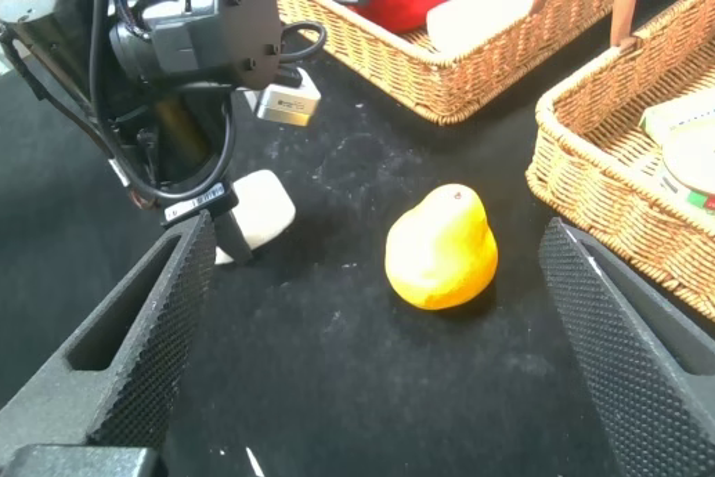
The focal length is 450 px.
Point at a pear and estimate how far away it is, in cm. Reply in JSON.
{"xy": [441, 249], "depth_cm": 26.6}
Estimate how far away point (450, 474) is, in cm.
25.3
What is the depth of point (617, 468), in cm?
23.7
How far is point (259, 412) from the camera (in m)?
0.298
